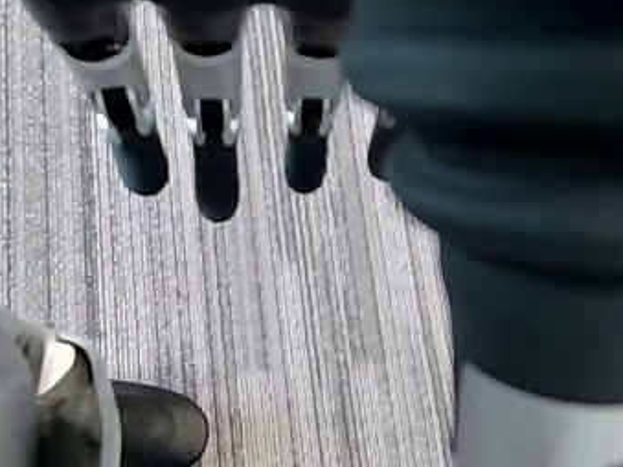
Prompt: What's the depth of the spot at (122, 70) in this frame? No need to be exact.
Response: about 14 cm

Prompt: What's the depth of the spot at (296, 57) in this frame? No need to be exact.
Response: about 13 cm

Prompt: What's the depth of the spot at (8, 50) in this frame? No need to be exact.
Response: about 48 cm

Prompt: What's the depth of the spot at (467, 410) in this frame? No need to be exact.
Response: about 6 cm

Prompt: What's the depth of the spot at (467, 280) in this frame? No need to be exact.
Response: about 5 cm

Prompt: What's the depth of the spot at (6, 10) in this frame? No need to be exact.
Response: about 49 cm

